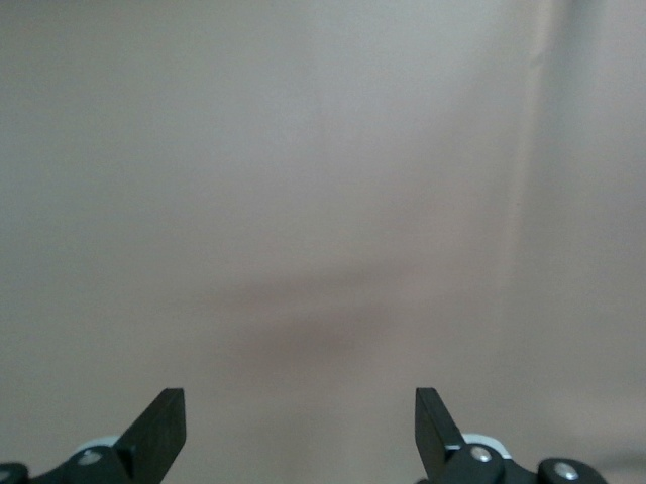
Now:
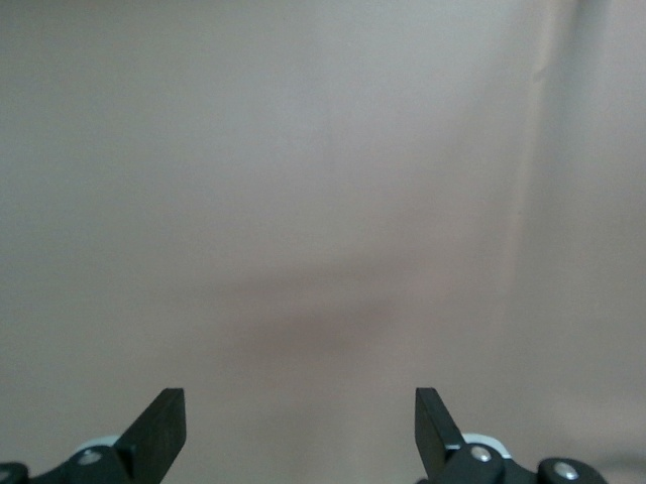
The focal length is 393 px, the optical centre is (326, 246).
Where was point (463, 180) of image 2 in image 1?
[460, 173]
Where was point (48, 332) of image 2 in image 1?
[33, 332]
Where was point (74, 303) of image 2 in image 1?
[59, 301]
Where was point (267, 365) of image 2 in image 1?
[260, 365]
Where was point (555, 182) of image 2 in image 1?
[554, 174]
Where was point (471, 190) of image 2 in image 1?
[468, 182]
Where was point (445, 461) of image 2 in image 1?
on the gripper
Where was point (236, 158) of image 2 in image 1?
[226, 151]
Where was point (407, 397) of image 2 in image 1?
[406, 398]
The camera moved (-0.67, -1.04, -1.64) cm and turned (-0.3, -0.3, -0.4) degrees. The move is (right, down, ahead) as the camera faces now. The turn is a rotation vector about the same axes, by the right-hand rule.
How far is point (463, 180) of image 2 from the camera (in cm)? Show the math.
In image 1: (460, 173)
Lens distortion: small
Without the rotation = (460, 173) rotated by (0.3, 0.3, 0.4) degrees = (463, 172)
Shift in y = 172 - 180 = -8 px, too small to triangulate
Depth ~ 57.9 cm
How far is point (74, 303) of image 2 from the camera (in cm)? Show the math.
In image 1: (59, 301)
Lens distortion: small
Without the rotation = (59, 301) rotated by (0.3, 0.3, 0.4) degrees = (62, 297)
Shift in x = 62 - 74 = -12 px
Pixels from centre = 62 - 326 = -264 px
Depth = (focal length * move right - pixels from centre * move ahead) / shift = (393 * (-0.67) - (-264) * (-1.64)) / (-12) = (-263.31 - 432.96) / (-12) = -696.27 / (-12) = 58.0 cm
